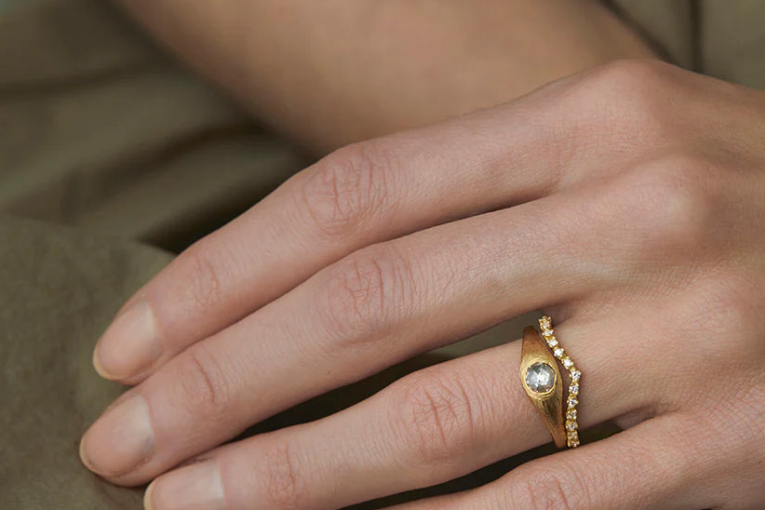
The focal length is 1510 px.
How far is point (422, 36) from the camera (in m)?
0.258
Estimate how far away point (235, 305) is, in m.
0.226
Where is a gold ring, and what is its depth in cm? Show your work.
Location: (551, 382)
Edges: (541, 317), (570, 448)
Span in the image = sqrt((570 - 541)**2 + (448 - 317)**2) = 134 px
Real span ~ 1.9 cm
Depth = focal length * real span / span in the image = 1510 * 1.9 / 134 = 21.4 cm
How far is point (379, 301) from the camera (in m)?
0.215
